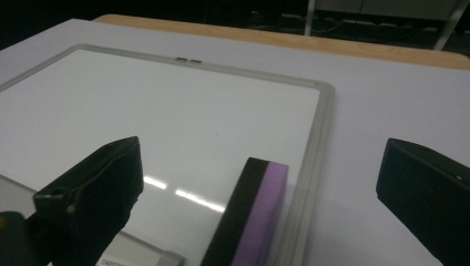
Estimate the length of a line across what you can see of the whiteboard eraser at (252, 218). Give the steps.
True size ≈ 2.9 cm
Edge pixels: (226, 207), (273, 228)
Apparent size = √((273 - 226)² + (228 - 207)²) = 51 px
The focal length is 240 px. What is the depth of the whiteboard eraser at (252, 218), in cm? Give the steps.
Distance from the camera = focal length × true size / apparent size = 240 × 2.9 / 51 = 13.6 cm
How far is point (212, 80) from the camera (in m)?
0.329
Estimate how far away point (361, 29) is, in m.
1.685
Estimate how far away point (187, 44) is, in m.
0.428
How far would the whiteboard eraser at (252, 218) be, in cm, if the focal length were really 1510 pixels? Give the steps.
Distance from the camera = focal length × true size / apparent size = 1510 × 2.9 / 51 = 85.9 cm
